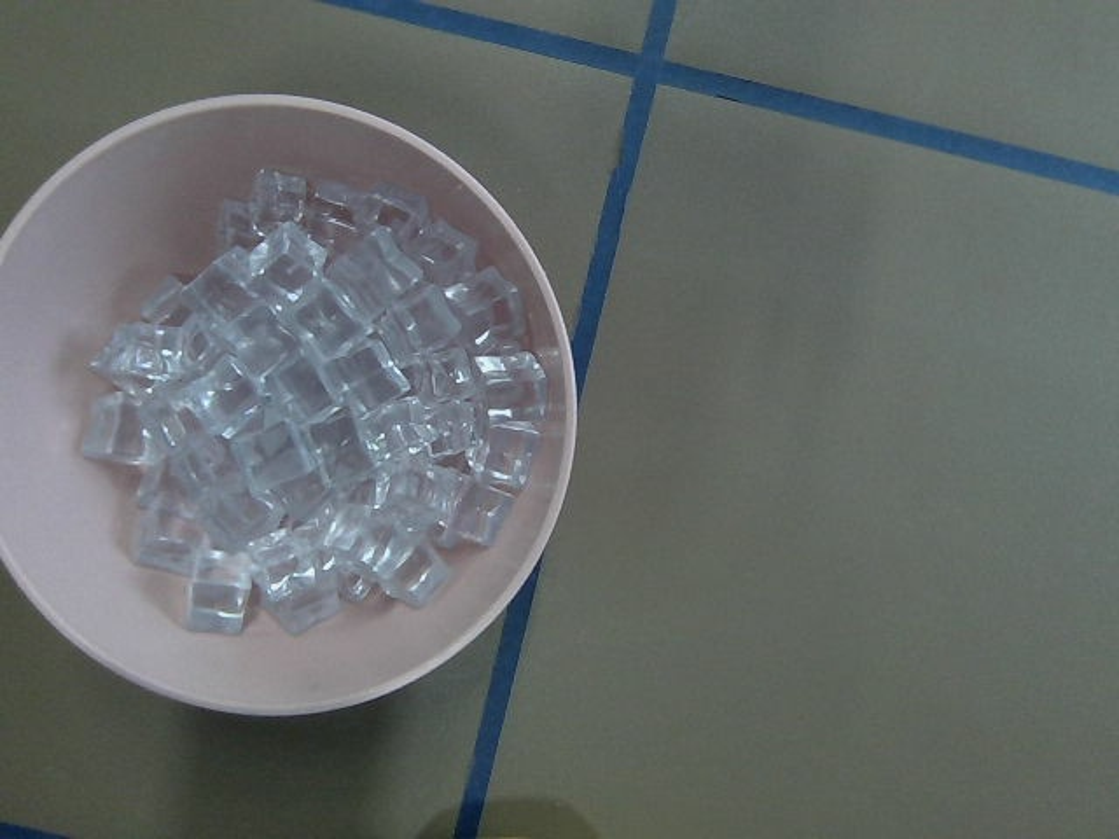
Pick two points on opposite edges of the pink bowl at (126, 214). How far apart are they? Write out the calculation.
Actual size ≈ 20.0 cm
Edges: (287, 97), (287, 714)
Size in pixels = 714 - 97 = 617 px
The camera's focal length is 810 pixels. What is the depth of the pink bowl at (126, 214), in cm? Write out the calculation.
Depth = focal length × actual size / size in pixels = 810 × 20.0 / 617 = 26.3 cm
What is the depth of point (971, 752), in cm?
36.6
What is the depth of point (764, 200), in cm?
35.3
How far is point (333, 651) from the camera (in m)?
0.30
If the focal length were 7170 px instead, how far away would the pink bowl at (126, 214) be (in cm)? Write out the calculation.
Depth = focal length × actual size / size in pixels = 7170 × 20.0 / 617 = 232.4 cm
